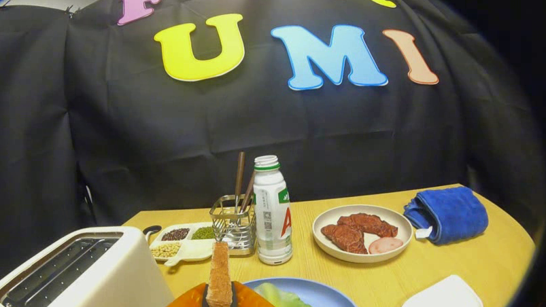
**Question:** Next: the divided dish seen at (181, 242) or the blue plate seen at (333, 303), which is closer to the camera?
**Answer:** The blue plate

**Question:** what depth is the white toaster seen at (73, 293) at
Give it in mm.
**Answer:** Approx. 66 mm

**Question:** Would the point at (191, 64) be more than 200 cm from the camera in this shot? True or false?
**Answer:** False

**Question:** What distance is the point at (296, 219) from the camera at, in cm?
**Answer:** Approx. 55.1 cm

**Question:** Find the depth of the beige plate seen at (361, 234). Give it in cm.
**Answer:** Approx. 39.0 cm

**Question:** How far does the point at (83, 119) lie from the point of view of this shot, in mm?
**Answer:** Approx. 659 mm

